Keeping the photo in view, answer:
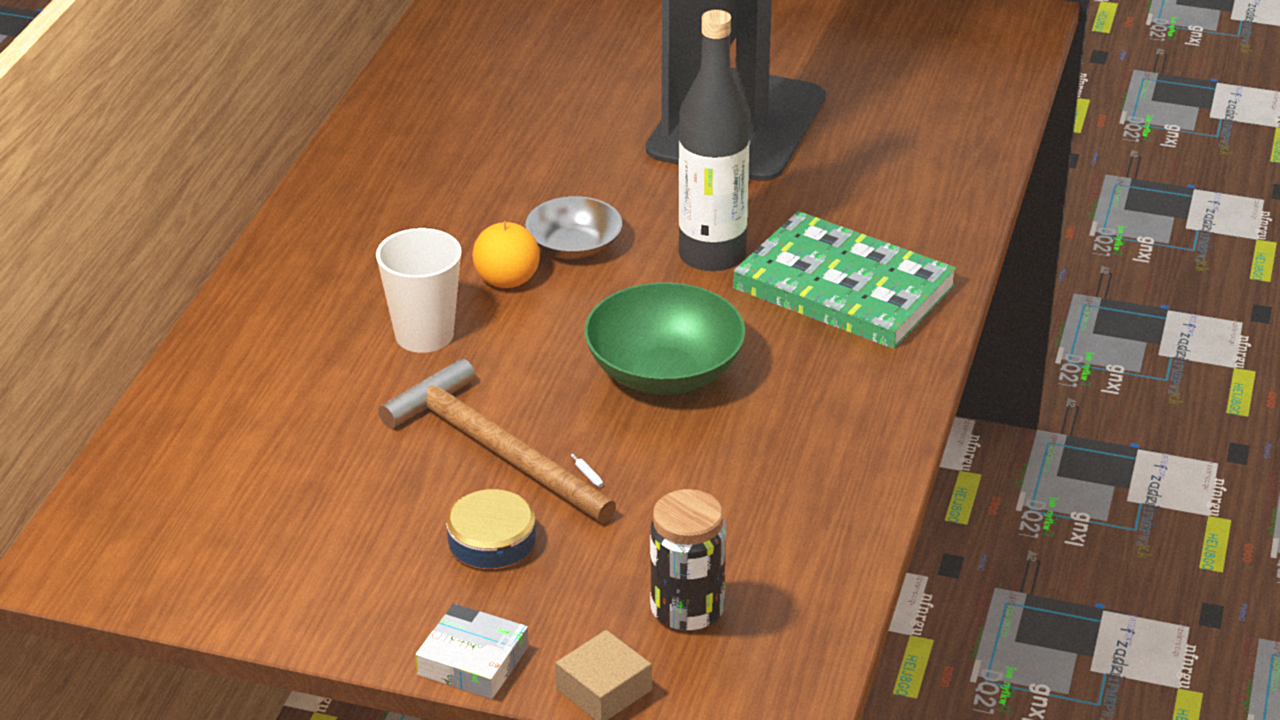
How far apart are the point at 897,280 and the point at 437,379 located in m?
0.521

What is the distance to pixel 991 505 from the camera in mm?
3560

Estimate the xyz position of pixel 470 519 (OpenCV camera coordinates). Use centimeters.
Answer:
(-16.3, 15.3, 240.4)

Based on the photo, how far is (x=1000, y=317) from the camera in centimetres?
359.2

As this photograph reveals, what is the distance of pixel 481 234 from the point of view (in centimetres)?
274.4

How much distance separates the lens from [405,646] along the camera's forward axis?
2316mm

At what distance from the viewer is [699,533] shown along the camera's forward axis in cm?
225.7

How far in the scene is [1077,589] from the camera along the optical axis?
342.1 cm

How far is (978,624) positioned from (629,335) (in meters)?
0.919

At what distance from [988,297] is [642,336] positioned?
0.390m

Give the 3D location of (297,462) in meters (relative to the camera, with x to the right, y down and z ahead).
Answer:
(-0.345, 0.103, 2.527)

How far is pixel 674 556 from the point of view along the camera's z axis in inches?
89.42

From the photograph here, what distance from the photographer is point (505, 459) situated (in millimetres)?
2530

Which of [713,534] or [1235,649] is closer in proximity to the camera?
[713,534]

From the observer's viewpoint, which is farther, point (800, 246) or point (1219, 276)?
point (1219, 276)

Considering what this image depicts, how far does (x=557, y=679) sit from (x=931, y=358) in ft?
2.049

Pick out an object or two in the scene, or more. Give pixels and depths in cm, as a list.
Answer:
- plug (588, 471): 250.1 cm
- hammer (491, 436): 252.3 cm
